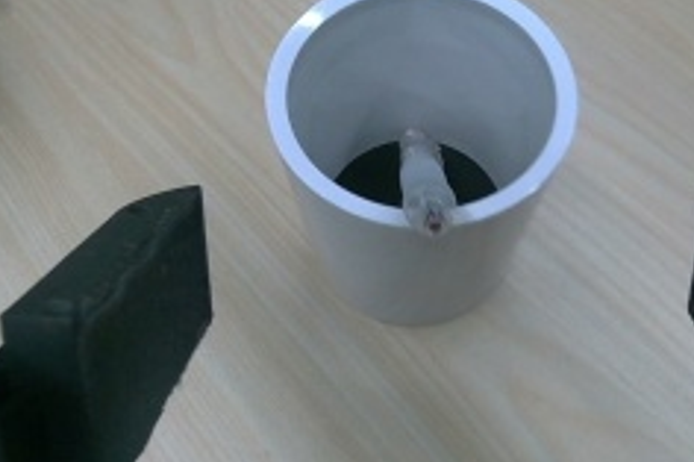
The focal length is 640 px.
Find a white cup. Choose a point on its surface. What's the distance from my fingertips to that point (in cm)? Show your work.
Where the fingertips would meet: pixel (443, 216), depth ~ 11.2 cm
White cup: pixel (421, 54), depth ~ 22.2 cm
Ahead = object depth - fingertip depth = 22.2 - 11.2 = 11.0 cm
Right of the fingertips ~ 0.1 cm
Down from the fingertips ~ -5.0 cm
Distance = sqrt(ahead**2 + right**2 + down**2) = sqrt(11.0**2 + 0.1**2 + (-5.0)**2) = 12.1 cm
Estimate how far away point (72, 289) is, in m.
0.067
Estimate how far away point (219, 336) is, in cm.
23.9
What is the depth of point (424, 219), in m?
0.152
